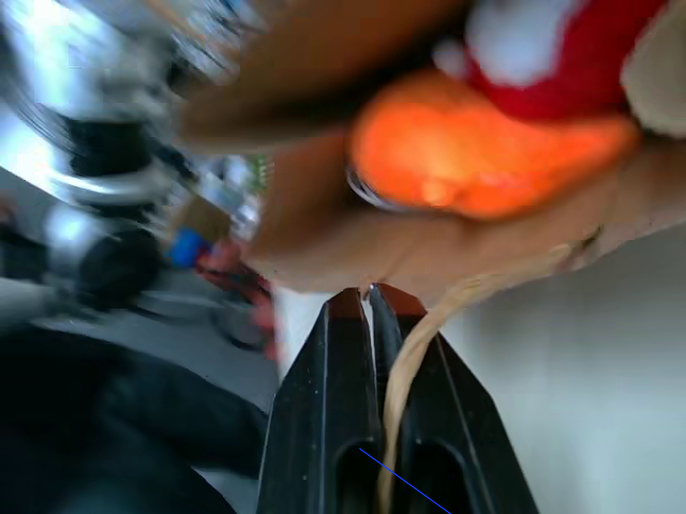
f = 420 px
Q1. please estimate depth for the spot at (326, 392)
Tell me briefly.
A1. Somewhere near 60 mm.

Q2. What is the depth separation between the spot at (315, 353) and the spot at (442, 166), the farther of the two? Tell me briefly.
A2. Roughly 80 mm.

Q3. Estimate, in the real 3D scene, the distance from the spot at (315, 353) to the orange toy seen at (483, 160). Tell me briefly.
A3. 104 mm

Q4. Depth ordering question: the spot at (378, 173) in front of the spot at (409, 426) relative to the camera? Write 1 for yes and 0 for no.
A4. 0

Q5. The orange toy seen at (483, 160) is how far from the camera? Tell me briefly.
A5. 144 mm from the camera.

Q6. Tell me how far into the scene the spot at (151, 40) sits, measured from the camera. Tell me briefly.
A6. 213 mm, roughly.

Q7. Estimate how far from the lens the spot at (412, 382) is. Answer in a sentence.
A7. I'd say 61 mm.

